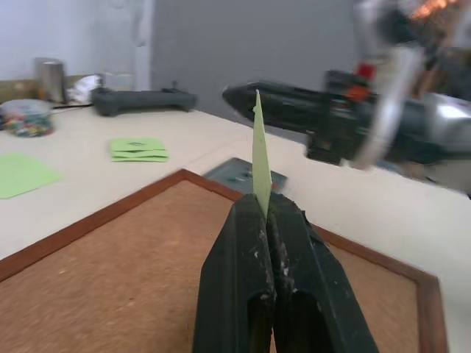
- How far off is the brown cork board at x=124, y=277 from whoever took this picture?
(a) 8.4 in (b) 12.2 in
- (a) 8.4 in
